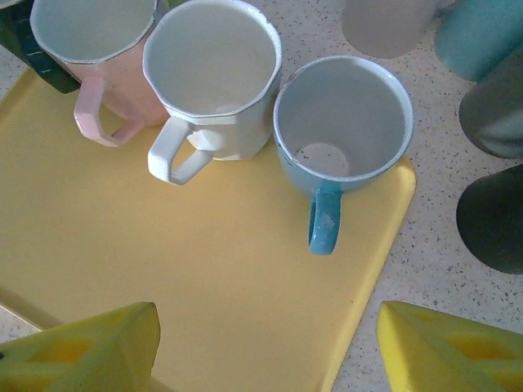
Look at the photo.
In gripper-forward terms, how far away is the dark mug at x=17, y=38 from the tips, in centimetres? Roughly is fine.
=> 17 cm.
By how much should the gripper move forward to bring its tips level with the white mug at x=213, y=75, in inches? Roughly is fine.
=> 7 in.
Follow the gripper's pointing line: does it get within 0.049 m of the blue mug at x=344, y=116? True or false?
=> False.
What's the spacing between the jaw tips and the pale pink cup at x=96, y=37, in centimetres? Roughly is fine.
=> 22 cm.
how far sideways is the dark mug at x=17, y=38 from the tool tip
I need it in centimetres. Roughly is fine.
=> Left 17 cm.
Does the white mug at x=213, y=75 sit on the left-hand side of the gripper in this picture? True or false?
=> True.
